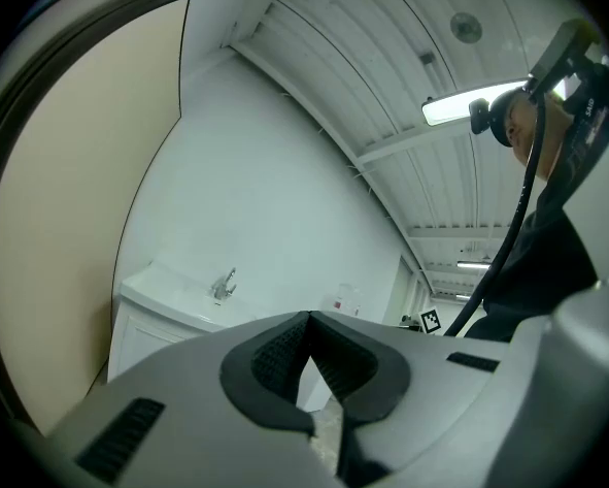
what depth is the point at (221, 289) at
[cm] 105cm.
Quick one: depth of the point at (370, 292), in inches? 91in.
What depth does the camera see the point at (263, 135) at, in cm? 124cm.
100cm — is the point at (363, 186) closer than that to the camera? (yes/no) No.
